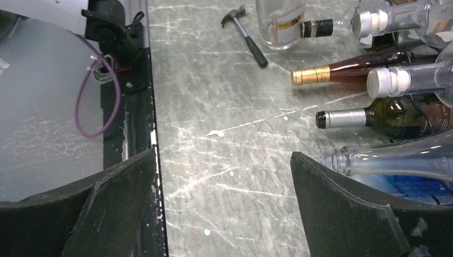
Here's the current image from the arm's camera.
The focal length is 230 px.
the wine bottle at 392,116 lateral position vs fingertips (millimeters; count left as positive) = -241
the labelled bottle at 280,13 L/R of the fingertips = right
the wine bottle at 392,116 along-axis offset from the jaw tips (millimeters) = 147
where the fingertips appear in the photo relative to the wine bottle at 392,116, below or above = below
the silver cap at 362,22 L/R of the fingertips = right
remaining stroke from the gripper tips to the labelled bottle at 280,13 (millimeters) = 317
